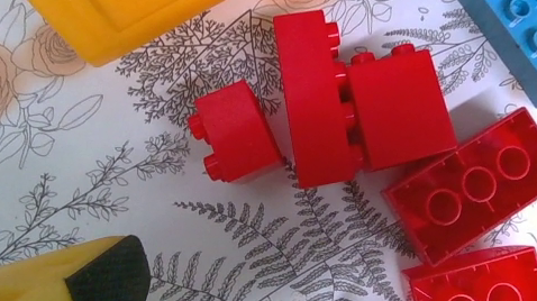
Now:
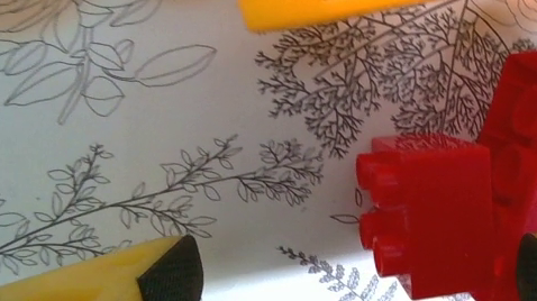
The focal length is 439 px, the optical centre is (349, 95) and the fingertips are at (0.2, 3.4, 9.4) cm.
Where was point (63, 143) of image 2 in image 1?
[24, 179]
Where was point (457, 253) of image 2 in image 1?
[245, 145]
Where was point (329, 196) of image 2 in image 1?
[198, 160]
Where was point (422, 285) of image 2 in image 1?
[229, 171]
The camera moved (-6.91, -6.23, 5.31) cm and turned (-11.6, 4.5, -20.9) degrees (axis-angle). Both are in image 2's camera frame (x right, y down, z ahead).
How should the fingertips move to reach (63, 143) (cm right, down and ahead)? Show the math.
Match in image 1: (24, 179)
Lens distortion: small
Corrected for the turn = (24, 179) rotated by (11.6, -4.5, 20.9) degrees = (-29, -43)
Disparity in y = -43 - 143 = -186 px
Pixels from centre = -43 - 95 = -138 px
Depth = (focal length * move down - pixels from centre * move ahead) / disparity = (439 * (-6.23) - (-138) * 5.31) / (-186) = (-2734.97 - (-732.78)) / (-186) = -2002.19 / (-186) = 10.8 cm
Right of the camera = (x - centre x) * depth / focal length = (63 - 349) * 10.8 / 439 = -7.0 cm
Down from the camera = (y - centre y) * depth / focal length = (143 - 95) * 10.8 / 439 = 1.2 cm
From the fingertips = (right, down, depth) - fingertips = (-7.0, 1.2, 10.8) - (0.2, 3.4, 9.4) = (-7.2, -2.2, 1.4) cm
If I closed now, would that point be between the fingertips? no
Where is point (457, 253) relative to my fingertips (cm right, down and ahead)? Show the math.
Match in image 1: (245, 145)
Lens distortion: small
Corrected for the turn = (245, 145) rotated by (11.6, -4.5, 20.9) degrees = (213, 10)
Disparity in x = 213 - 457 = -244 px
Pixels from centre = 213 - 349 = -136 px
Depth = (focal length * move right - pixels from centre * move ahead) / disparity = (439 * (-6.91) - (-136) * 5.31) / (-244) = (-3033.49 - (-722.16)) / (-244) = -2311.33 / (-244) = 9.5 cm
Right of the camera = (x - centre x) * depth / focal length = (457 - 349) * 9.5 / 439 = 2.3 cm
Down from the camera = (y - centre y) * depth / focal length = (253 - 95) * 9.5 / 439 = 3.4 cm
From the fingertips = (right, down, depth) - fingertips = (2.3, 3.4, 9.5) - (0.2, 3.4, 9.4) = (2.1, 0.0, 0.1) cm
If I closed now, would that point be between the fingertips? maybe
